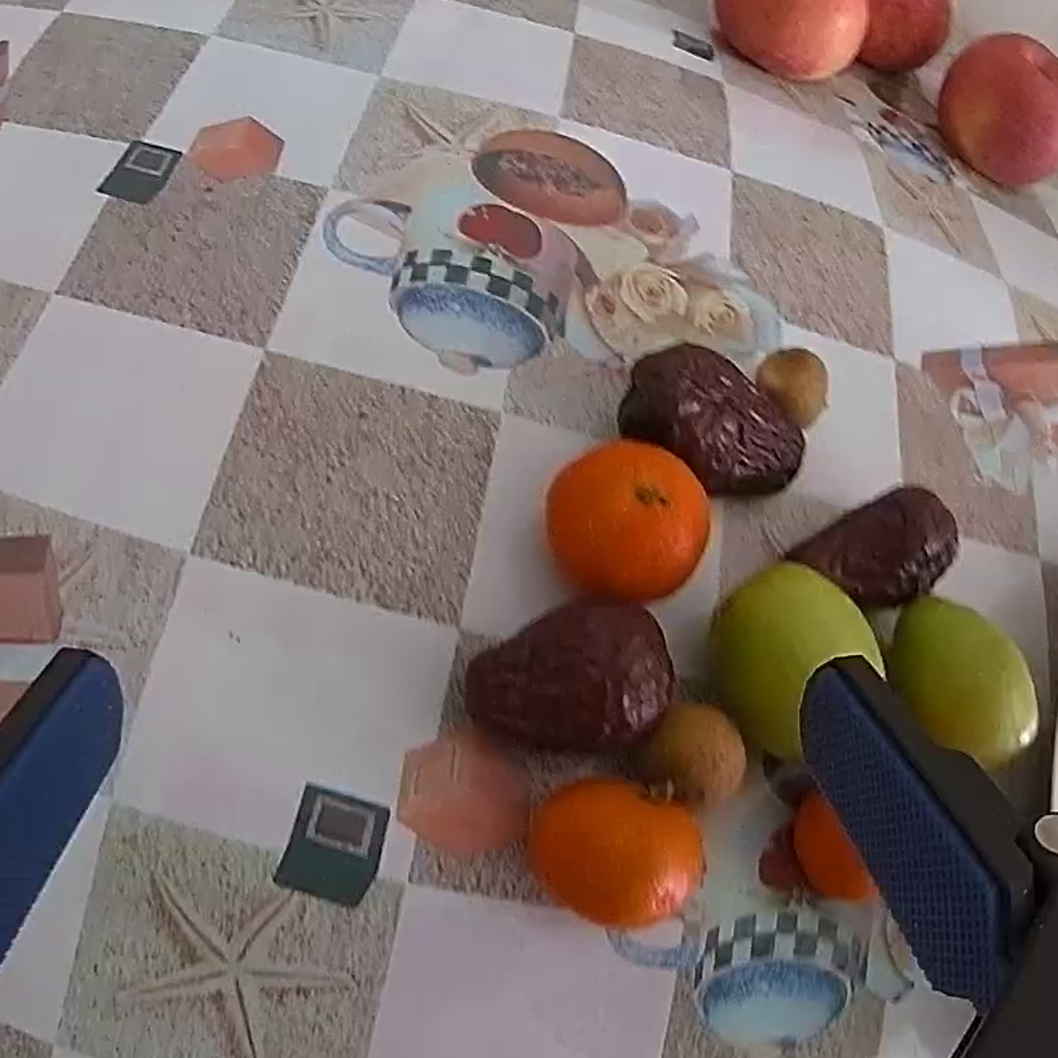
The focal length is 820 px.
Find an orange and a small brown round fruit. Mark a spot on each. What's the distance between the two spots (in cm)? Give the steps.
Orange: pixel (622, 508), depth ≈ 17.7 cm
Small brown round fruit: pixel (695, 749), depth ≈ 16.0 cm
Offset across the image ≈ 5.3 cm
Depth offset = 17.7 - 16.0 = 1.7 cm
Distance = sqrt(offset across the image^2 + depth offset^2) = sqrt(5.3^2 + 1.7^2) = 5.6 cm
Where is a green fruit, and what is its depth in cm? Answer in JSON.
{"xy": [955, 671], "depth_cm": 17.2}
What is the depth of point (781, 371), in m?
0.223
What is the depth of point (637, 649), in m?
0.161
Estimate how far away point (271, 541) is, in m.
0.191
